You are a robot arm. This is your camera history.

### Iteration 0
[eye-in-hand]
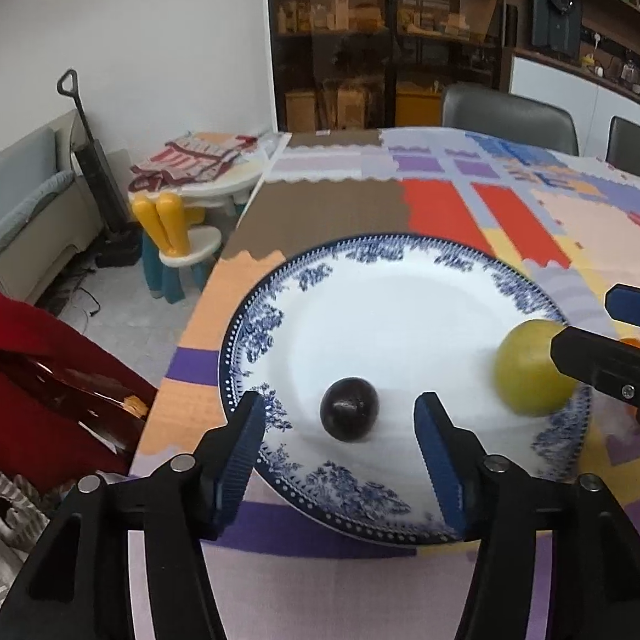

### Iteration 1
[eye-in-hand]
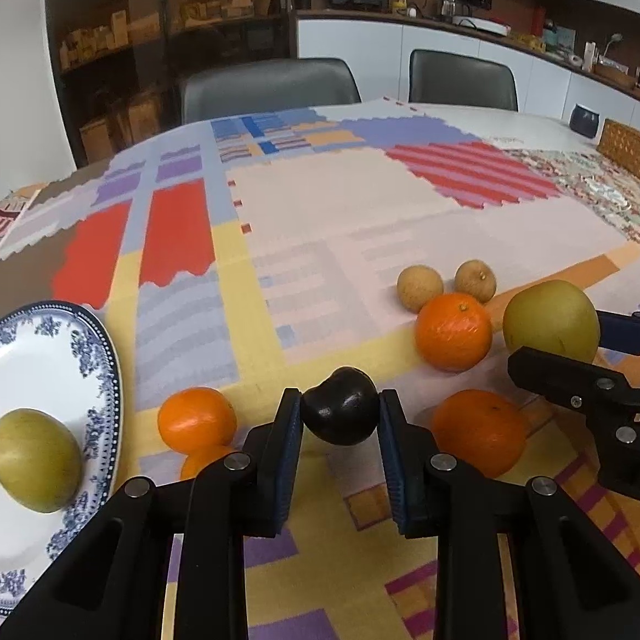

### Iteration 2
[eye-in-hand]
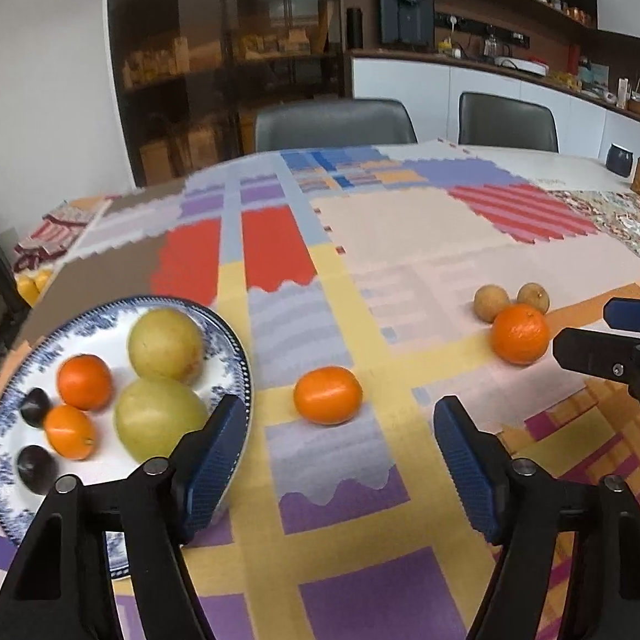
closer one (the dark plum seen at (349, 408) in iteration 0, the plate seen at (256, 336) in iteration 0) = the dark plum
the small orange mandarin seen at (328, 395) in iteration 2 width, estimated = 36 mm
